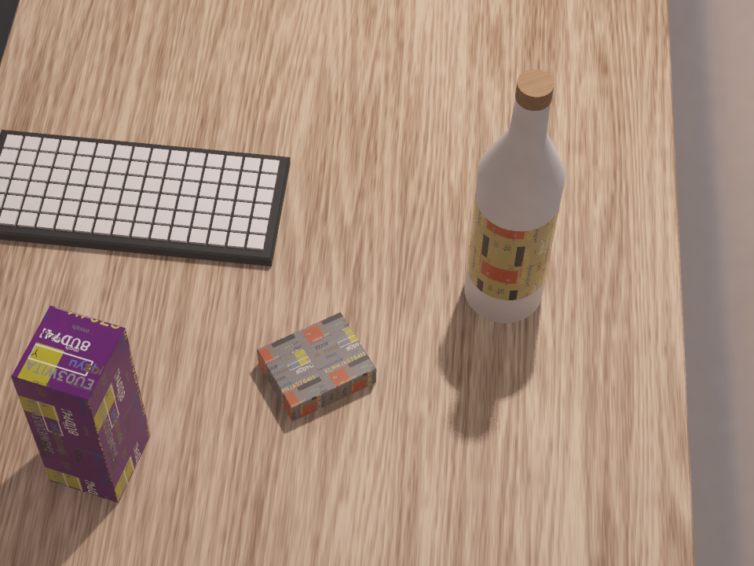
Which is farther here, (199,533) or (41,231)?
(41,231)

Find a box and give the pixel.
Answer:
[83, 402]

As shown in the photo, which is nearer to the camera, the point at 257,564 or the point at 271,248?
the point at 257,564

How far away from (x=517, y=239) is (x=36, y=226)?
48.5 centimetres

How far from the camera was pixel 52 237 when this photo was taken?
4.757 ft

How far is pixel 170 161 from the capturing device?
1500 millimetres

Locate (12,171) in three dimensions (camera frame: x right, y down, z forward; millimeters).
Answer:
(-368, -112, 1494)

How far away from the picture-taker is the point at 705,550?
1429 mm

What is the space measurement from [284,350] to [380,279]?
13.5 centimetres

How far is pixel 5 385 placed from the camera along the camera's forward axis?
4.498 ft

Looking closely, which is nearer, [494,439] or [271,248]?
[494,439]

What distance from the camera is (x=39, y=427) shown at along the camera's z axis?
122.6 centimetres

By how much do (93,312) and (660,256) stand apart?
0.559 m

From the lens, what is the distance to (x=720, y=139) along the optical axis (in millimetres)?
1500

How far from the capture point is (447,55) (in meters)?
1.610

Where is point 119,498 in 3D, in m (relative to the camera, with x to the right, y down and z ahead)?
(-0.227, 0.190, 1.305)

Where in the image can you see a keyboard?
(140, 197)

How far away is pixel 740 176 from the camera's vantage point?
4.571 feet

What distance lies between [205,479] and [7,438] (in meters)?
0.186
